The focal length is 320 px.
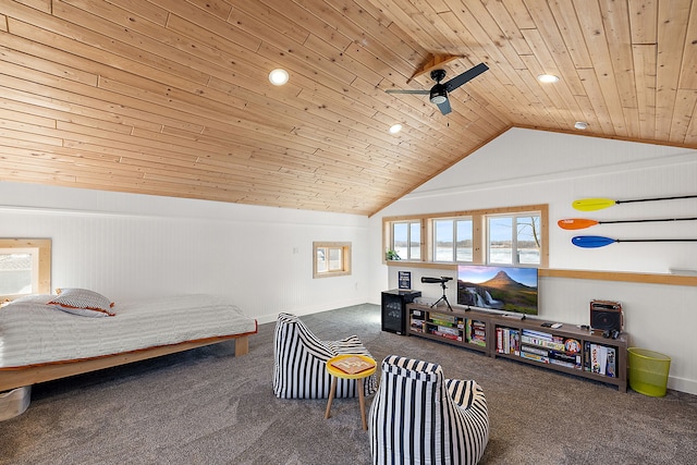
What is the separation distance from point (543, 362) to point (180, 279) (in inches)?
200

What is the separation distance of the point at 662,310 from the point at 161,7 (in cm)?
531

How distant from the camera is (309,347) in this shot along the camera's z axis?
3049mm

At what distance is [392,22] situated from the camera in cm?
274

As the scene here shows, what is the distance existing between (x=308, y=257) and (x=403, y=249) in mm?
2034

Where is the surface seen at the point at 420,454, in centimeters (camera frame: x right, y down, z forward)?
(42, 129, 188)

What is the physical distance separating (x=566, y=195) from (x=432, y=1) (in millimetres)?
3454

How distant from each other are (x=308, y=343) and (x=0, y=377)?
8.44 feet

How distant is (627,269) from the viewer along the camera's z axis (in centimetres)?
394

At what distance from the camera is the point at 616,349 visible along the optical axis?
10.8 feet

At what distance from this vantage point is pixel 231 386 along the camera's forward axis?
327 centimetres

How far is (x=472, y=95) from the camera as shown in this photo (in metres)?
3.88

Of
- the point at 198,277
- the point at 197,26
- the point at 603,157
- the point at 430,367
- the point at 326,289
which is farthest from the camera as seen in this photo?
the point at 326,289

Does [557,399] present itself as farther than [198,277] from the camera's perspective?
No

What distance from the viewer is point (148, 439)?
238 centimetres

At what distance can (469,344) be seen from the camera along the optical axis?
4391mm

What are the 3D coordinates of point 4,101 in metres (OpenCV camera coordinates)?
(-2.83, -1.08, 2.68)

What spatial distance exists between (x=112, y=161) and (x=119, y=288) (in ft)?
5.86

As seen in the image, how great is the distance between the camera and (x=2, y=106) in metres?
2.71

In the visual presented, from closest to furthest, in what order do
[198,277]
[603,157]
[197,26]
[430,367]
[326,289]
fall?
[430,367], [197,26], [603,157], [198,277], [326,289]

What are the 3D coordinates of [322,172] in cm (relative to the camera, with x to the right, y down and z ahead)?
(-40, -94, 511)

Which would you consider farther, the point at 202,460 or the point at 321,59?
the point at 321,59

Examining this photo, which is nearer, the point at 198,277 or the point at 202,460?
the point at 202,460
